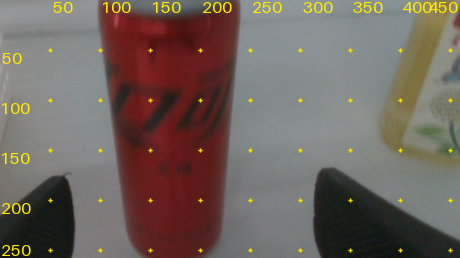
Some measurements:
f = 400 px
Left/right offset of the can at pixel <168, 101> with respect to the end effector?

Left by 0.009 meters

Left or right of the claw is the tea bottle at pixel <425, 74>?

Right

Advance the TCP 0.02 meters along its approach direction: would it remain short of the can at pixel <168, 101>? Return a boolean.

True

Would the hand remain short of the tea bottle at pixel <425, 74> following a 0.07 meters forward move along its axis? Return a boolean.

True

